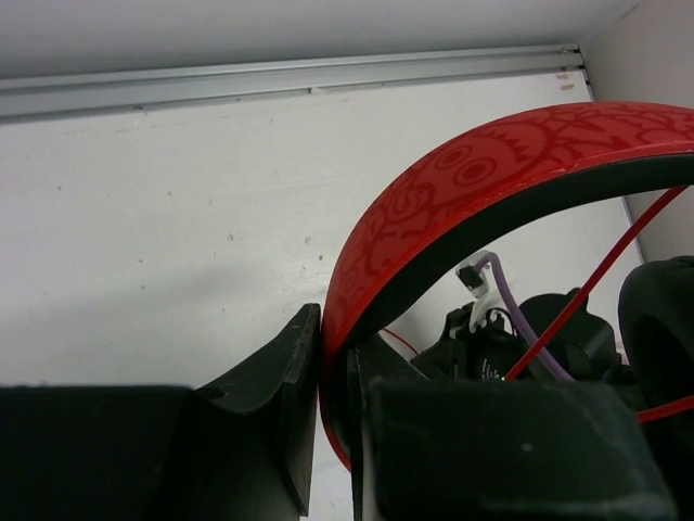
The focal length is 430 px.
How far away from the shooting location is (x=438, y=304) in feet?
1.813

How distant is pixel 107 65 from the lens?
486mm

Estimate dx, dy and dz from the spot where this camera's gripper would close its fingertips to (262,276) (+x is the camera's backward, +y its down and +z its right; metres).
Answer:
(-0.336, 0.000, -0.091)

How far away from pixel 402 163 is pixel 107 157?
35.2 centimetres

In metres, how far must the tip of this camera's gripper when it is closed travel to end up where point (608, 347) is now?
0.282

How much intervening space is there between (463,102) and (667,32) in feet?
1.142

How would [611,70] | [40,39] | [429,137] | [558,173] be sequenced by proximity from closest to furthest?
1. [558,173]
2. [40,39]
3. [429,137]
4. [611,70]

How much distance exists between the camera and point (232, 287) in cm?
47.3

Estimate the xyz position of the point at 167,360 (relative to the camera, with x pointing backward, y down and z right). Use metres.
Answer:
(-0.441, 0.104, -0.189)

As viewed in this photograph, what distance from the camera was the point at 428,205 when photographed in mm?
94

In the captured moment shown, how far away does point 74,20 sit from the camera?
1.364ft

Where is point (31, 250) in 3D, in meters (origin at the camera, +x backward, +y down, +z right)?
(-0.415, -0.012, -0.313)

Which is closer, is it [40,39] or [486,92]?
[40,39]

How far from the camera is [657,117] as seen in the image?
0.086m

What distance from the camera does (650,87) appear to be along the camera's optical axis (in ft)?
2.244

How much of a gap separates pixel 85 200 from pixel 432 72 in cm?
48.9

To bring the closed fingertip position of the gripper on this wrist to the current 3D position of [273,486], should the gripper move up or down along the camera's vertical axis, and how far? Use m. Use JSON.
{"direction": "down", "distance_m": 0.019}

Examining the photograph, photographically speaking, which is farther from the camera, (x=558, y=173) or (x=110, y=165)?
(x=110, y=165)

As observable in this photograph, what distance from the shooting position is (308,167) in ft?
1.712

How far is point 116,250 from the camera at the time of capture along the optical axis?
1.443ft

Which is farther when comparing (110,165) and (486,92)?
(486,92)

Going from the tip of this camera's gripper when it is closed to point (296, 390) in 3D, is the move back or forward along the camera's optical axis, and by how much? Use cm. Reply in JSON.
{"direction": "back", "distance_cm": 6.8}

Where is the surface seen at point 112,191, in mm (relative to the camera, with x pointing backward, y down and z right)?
(-446, -75, -250)

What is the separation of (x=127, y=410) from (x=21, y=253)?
487 mm

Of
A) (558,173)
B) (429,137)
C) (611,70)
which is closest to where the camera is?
(558,173)

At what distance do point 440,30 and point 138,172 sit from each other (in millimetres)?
454

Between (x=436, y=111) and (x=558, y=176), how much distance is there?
56.1 centimetres
